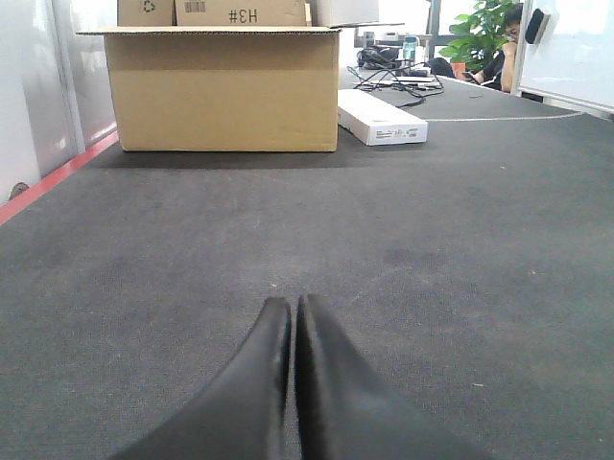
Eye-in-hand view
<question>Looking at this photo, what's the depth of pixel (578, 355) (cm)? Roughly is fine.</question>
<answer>around 38 centimetres</answer>
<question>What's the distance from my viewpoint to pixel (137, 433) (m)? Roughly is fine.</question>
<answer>around 0.31 metres</answer>
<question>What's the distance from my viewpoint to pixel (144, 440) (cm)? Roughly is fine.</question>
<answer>around 6 centimetres</answer>
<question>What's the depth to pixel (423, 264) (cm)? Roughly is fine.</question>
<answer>around 53 centimetres</answer>
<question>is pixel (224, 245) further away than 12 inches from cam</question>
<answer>yes</answer>
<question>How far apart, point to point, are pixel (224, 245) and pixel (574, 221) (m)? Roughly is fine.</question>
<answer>around 0.46 metres</answer>
